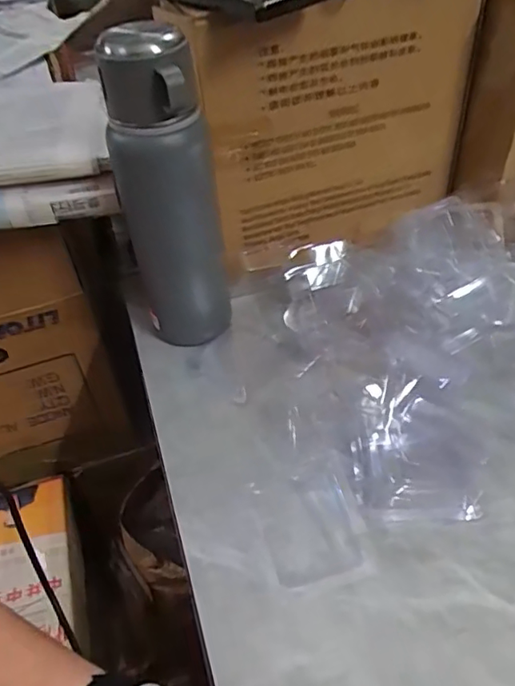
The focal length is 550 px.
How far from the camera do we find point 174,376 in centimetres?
52.4

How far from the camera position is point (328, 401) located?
0.487 meters

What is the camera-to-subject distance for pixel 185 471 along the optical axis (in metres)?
0.455

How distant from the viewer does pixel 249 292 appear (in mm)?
607

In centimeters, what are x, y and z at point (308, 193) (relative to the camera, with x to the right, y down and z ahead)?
(5.4, -15.9, 57.7)

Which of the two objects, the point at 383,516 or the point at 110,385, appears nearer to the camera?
the point at 383,516

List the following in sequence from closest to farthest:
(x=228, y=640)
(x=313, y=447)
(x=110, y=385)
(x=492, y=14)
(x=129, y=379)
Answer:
(x=228, y=640) → (x=313, y=447) → (x=492, y=14) → (x=110, y=385) → (x=129, y=379)

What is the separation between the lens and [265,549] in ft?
1.303

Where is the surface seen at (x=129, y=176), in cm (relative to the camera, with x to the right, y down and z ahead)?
(-10.7, -13.8, 45.3)

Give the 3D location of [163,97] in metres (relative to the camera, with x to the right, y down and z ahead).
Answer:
(-0.066, -0.172, 0.381)

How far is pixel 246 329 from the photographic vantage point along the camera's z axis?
561mm

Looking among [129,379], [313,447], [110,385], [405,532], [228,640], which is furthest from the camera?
[129,379]

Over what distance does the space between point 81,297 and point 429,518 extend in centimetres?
46.4

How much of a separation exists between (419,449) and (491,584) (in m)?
0.106

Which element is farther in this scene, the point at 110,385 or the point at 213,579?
the point at 110,385

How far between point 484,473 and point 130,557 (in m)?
0.490

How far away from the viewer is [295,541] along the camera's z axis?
0.400m

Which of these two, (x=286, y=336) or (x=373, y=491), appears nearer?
(x=373, y=491)

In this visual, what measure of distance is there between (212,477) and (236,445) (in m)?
0.035

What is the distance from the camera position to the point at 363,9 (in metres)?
0.470

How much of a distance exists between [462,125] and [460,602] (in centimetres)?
46.6

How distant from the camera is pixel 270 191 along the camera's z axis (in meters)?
0.562

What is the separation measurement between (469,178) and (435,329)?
0.197 m
